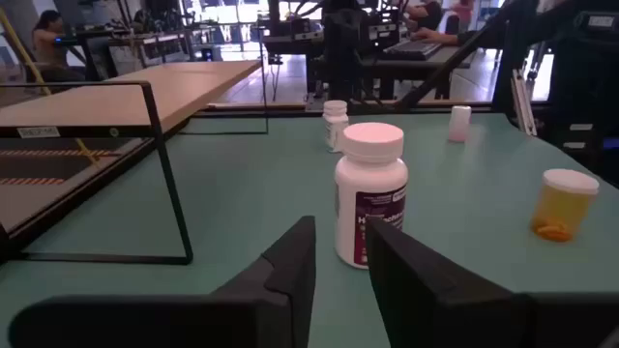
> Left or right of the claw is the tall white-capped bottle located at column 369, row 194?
Right.
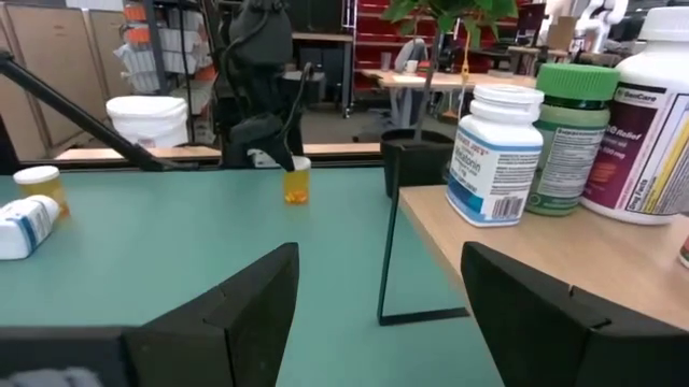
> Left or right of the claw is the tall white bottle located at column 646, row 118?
Right.
